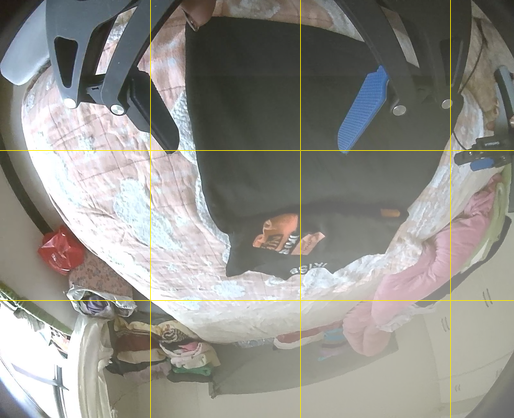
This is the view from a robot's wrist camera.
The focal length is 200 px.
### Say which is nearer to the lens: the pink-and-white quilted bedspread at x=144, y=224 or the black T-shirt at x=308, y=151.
The black T-shirt

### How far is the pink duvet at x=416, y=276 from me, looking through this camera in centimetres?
About 58.1 centimeters

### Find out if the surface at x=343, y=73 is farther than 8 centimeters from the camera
Yes

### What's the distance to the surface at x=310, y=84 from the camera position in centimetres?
About 17.2 centimeters

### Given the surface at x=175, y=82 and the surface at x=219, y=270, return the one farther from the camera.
The surface at x=219, y=270

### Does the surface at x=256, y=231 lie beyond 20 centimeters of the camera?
Yes

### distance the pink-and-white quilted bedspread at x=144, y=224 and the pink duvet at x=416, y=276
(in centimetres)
About 93.0 centimeters

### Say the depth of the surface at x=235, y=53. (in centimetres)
About 14.3 centimeters

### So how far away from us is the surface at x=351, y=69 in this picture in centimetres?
About 16.0 centimeters

